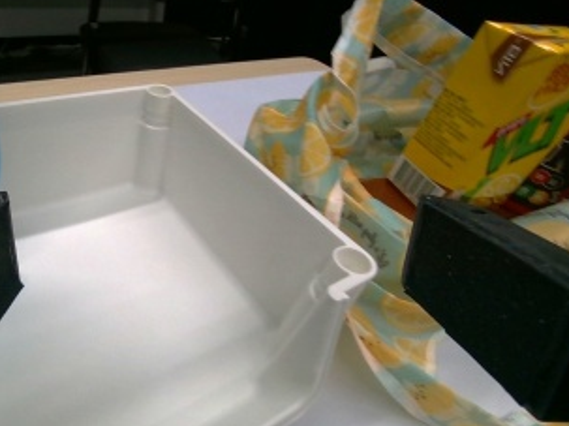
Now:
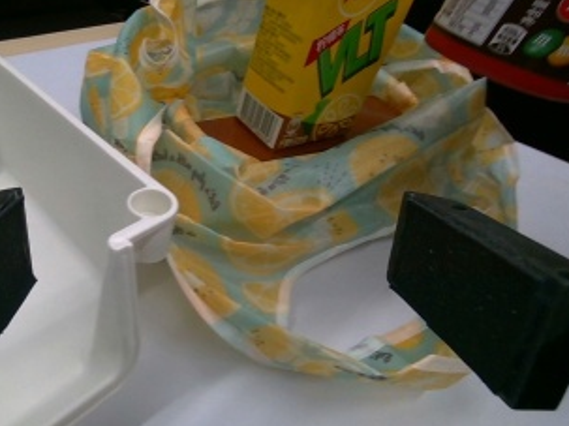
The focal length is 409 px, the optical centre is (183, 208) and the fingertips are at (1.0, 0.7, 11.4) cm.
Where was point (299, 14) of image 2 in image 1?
[485, 102]
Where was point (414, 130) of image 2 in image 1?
out of view
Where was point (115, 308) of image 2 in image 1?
[310, 347]
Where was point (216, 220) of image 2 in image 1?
[383, 278]
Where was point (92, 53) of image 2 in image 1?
[266, 108]
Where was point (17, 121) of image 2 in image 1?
[197, 161]
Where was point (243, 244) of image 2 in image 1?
[404, 303]
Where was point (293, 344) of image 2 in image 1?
[461, 406]
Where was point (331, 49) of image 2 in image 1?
[508, 135]
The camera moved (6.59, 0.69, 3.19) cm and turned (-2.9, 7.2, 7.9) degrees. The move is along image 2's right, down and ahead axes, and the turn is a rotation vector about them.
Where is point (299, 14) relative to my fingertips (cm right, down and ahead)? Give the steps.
Same point in image 1: (485, 102)
Lens distortion: small
Without the rotation = (485, 102) rotated by (2.9, -7.2, -7.9) degrees = (399, 54)
Parallax in x = 399 - 299 = 100 px
Pixels from centre = 399 - 183 = 216 px
Depth = (focal length * move right - pixels from centre * move ahead) / parallax = (409 * 6.59 - 216 * 3.19) / 100 = (2695.31 - 689.04) / 100 = 2006.27 / 100 = 20.1 cm
Right of the camera ~ 5.7 cm
Down from the camera ~ -9.7 cm
Offset = (right, down, depth) - fingertips = (5.7, -9.7, 20.1) - (1.0, 0.7, 11.4) = (4.7, -10.4, 8.7) cm
Would the fingertips close on that exact spot? no
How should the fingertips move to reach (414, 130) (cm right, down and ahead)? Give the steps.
Same point in image 1: out of view, so can't triangulate
Estimated depth ~ 21.6 cm
Right of the camera = (x - centre x) * depth / focal length = (414 - 183) * 21.6 / 409 = 12.2 cm
Down from the camera = (y - centre y) * depth / focal length = (130 - 208) * 21.6 / 409 = -4.1 cm
Offset = (right, down, depth) - fingertips = (12.2, -4.1, 21.6) - (1.0, 0.7, 11.4) = (11.2, -4.8, 10.2) cm
Would the fingertips close on that exact spot? no
